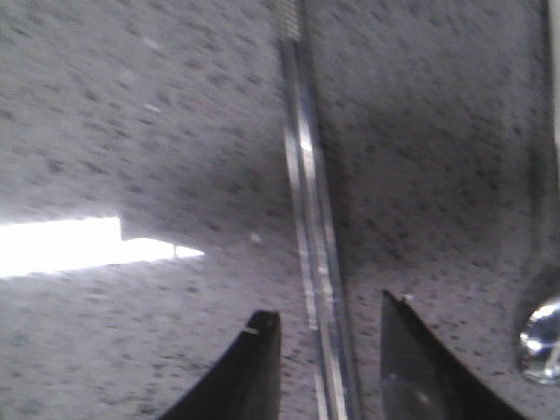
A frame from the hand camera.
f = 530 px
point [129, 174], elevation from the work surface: 0 millimetres.
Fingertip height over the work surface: 67 millimetres.
